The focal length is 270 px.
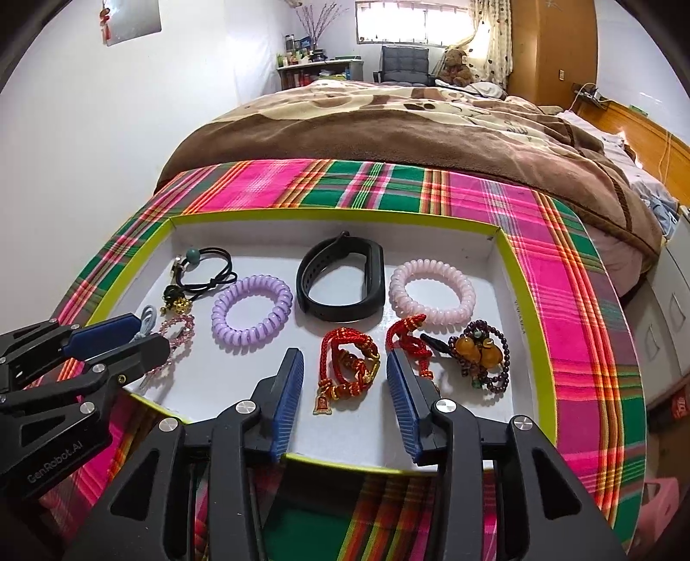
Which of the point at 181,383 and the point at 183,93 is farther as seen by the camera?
the point at 183,93

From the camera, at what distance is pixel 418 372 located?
0.424ft

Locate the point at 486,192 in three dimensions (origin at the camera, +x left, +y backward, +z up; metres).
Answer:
(-0.161, -0.252, 0.109)

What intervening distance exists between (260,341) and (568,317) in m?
0.213

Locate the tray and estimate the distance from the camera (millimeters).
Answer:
(130, 276), 165 millimeters

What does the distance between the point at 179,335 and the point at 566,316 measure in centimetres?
27.3

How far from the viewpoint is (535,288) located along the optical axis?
0.531 feet

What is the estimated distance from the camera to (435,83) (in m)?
1.689

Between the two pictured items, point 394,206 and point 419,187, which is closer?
point 394,206

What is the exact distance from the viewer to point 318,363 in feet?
0.453

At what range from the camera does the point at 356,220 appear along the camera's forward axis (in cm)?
18.0

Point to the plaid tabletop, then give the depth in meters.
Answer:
(561, 268), 0.172 meters

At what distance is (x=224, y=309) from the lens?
16.0 centimetres

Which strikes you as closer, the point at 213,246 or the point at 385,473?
the point at 385,473

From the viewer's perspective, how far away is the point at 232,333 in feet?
0.476

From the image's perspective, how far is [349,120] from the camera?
623mm

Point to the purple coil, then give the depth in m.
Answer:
(252,312), 0.163 m

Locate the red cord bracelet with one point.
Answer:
(349, 367)

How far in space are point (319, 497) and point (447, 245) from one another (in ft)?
0.561

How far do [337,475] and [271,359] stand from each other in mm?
72

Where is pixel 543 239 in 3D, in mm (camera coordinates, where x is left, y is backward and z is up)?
(-191, -197, 48)
